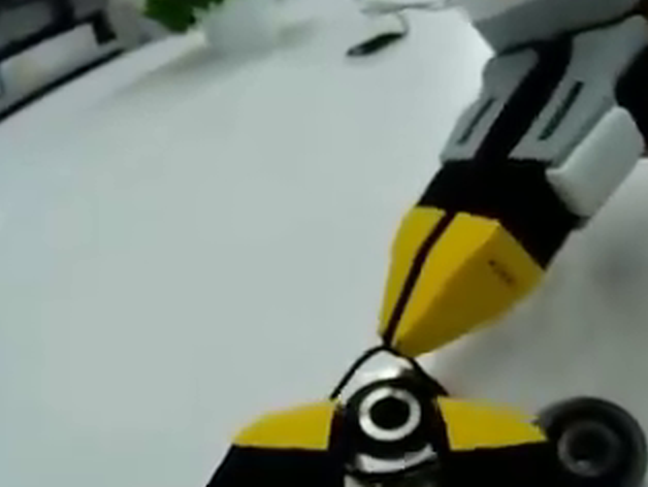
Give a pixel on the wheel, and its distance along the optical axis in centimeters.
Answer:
[391, 415], 12.7 centimeters

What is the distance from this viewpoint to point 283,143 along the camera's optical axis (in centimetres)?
35.0

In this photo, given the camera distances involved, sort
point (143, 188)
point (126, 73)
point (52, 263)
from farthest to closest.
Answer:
point (126, 73)
point (143, 188)
point (52, 263)

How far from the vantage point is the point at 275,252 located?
238mm

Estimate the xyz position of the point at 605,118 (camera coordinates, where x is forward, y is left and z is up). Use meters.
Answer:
(0.101, -0.078, 0.034)

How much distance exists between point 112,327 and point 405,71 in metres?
0.392

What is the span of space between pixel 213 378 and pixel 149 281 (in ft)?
0.285

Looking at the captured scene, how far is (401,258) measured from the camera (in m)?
0.144

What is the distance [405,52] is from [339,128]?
0.781ft

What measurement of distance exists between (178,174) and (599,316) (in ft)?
1.023

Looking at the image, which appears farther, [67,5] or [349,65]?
[67,5]

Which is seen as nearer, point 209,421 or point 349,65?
point 209,421

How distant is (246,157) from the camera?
1.117ft

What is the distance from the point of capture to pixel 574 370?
0.143 metres

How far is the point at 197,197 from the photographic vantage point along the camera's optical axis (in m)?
0.306

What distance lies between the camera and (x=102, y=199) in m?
0.338

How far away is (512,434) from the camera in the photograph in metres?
0.086

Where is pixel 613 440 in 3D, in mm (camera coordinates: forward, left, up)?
(101, -83, -62)
